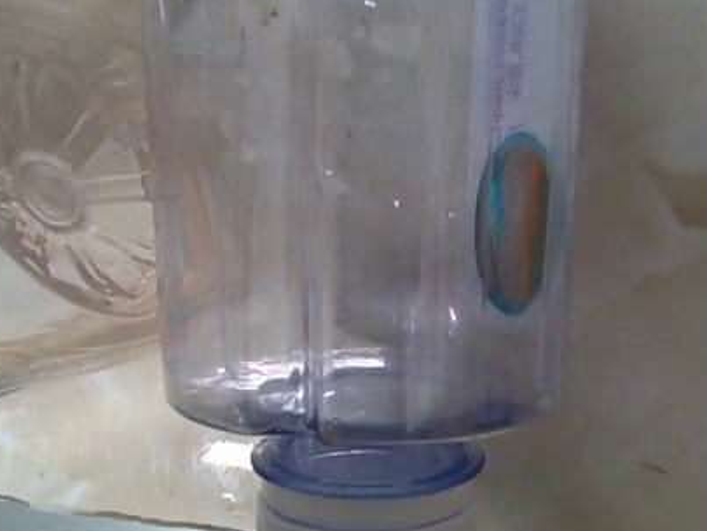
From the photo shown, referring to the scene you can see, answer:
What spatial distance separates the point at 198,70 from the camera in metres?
0.138

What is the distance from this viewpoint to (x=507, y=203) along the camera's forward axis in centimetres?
11.7

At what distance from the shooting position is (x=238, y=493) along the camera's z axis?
0.140 meters

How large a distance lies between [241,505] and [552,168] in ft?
0.297

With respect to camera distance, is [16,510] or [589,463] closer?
[589,463]

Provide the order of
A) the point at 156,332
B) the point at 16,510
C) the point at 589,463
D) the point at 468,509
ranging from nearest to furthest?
the point at 468,509 < the point at 589,463 < the point at 156,332 < the point at 16,510

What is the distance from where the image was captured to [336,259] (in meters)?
0.129

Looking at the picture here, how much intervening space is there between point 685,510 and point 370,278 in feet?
0.223

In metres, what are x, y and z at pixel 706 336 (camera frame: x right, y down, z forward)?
(0.057, 0.011, 0.106)

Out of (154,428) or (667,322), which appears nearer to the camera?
(667,322)

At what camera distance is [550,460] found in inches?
4.58

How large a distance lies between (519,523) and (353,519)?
0.047 m

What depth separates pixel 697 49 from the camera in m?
0.105

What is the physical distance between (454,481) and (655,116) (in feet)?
0.216

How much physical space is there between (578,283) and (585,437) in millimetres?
27

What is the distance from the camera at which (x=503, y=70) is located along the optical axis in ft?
0.381

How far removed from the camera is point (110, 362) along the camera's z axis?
0.149 metres

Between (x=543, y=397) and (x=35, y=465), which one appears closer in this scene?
(x=543, y=397)

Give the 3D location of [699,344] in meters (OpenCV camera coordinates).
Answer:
(0.056, 0.013, 0.106)

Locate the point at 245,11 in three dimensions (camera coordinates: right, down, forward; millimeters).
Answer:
(-20, -47, 133)

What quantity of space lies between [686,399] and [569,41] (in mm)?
62

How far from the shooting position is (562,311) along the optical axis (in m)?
0.114

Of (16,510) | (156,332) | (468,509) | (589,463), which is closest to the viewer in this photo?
(468,509)
